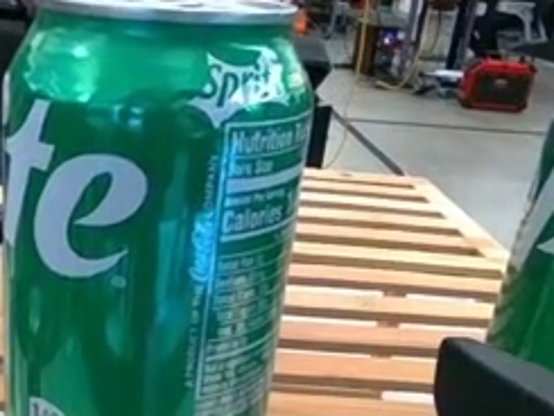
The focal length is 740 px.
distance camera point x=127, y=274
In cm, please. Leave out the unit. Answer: 14.2
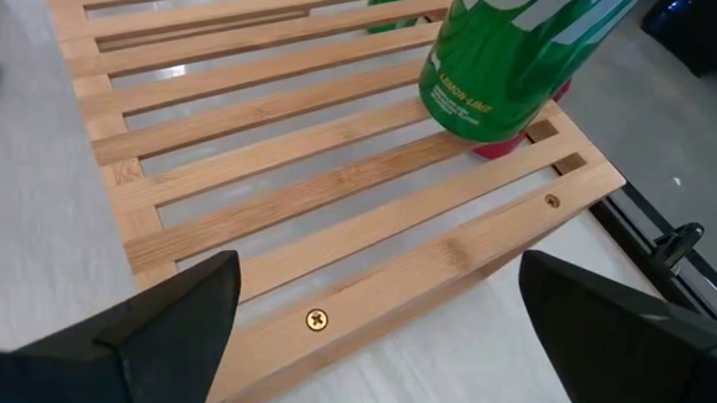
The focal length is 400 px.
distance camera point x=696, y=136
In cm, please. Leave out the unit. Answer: 203.1
